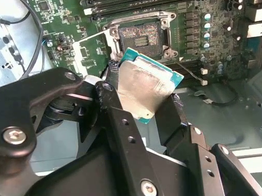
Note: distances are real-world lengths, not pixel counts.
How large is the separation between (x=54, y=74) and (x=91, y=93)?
0.022 meters

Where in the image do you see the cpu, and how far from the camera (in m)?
(145, 82), 0.142 m

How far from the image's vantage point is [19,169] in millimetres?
59

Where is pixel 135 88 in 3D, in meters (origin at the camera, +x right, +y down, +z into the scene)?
(0.003, -0.007, 0.145)

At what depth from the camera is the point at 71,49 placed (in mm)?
308

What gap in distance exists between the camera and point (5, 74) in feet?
0.787

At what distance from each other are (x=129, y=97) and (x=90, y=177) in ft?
0.298

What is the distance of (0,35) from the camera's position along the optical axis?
0.299m

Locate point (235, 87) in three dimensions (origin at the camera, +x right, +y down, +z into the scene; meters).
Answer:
(0.160, -0.016, 0.318)

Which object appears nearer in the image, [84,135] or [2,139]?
[2,139]

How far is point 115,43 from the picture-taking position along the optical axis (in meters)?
0.294

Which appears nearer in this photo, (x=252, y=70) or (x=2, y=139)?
(x=2, y=139)

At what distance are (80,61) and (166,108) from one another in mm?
210

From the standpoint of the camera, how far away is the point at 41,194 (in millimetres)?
53

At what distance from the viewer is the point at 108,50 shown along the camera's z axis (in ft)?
1.012

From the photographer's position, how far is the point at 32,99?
0.076 m

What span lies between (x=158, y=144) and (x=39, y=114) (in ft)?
0.641

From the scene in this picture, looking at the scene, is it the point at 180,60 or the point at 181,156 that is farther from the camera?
the point at 180,60
